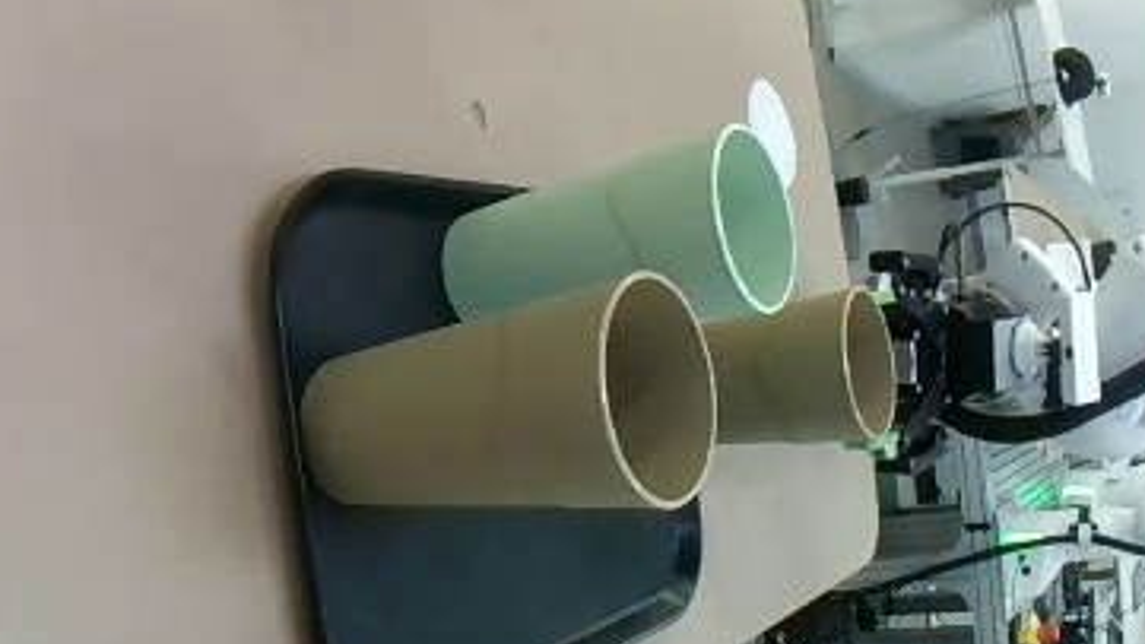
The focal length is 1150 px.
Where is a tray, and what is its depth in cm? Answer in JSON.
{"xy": [448, 610], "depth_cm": 54.8}
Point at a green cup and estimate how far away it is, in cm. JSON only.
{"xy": [696, 214], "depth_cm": 47.7}
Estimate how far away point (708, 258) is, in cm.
48.2
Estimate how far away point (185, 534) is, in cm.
42.5
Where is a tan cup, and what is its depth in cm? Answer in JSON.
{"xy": [569, 398], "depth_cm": 38.7}
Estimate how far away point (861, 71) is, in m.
4.207
